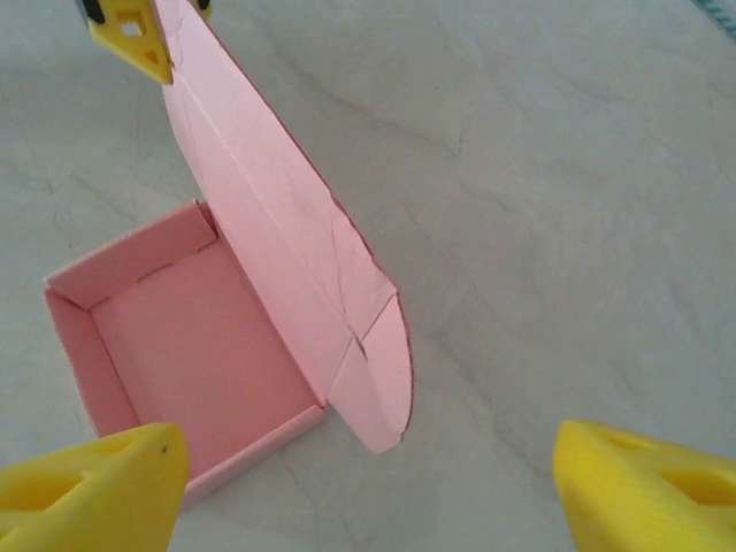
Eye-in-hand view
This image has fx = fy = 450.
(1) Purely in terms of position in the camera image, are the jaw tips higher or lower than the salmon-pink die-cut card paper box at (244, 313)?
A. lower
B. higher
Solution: A
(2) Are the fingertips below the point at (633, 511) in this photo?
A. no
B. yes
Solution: A
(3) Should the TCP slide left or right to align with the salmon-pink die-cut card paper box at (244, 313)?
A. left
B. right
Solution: A
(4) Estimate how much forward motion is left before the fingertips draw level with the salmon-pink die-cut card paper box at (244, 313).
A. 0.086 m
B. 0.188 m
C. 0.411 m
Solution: B
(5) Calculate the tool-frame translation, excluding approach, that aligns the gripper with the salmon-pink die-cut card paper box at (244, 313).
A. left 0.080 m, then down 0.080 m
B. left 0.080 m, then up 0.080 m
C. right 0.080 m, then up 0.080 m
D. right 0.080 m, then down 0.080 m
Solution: A
